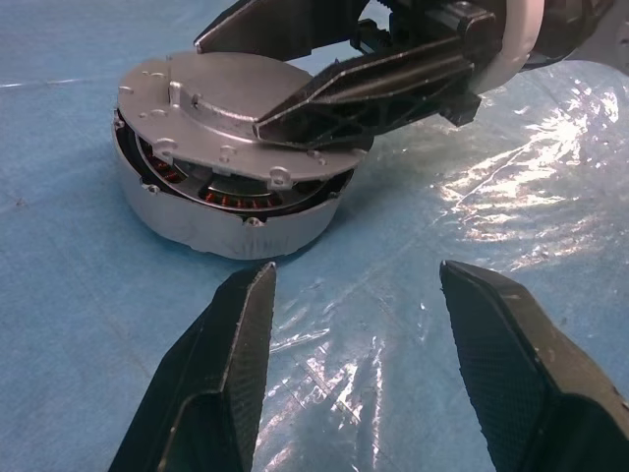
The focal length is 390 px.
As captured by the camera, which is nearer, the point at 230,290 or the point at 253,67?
the point at 230,290

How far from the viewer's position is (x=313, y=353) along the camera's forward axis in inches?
5.13

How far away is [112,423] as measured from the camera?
10.3 cm

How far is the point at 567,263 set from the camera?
190 mm

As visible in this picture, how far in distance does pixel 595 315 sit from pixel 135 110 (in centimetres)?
20.7

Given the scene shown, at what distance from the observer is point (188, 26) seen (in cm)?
24.3

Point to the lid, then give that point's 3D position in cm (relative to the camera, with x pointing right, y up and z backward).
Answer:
[236, 114], at (-2.4, 3.8, -11.9)

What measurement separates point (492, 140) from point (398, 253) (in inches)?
5.26

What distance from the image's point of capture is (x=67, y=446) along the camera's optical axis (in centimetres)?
9.7

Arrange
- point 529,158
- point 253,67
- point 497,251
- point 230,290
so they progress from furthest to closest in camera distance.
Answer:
point 529,158 → point 497,251 → point 253,67 → point 230,290

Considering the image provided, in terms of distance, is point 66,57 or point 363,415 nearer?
point 363,415

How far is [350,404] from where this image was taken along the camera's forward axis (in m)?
0.12

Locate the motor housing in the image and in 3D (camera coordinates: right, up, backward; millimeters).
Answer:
(231,202), at (-27, 11, -124)

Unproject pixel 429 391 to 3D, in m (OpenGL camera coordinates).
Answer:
(0.039, -0.053, -0.132)

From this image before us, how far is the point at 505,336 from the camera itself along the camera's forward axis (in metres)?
0.07

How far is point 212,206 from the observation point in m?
0.12

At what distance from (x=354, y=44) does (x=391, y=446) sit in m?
0.16

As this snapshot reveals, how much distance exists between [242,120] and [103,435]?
96mm

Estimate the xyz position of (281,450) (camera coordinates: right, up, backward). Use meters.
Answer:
(-0.010, -0.061, -0.110)
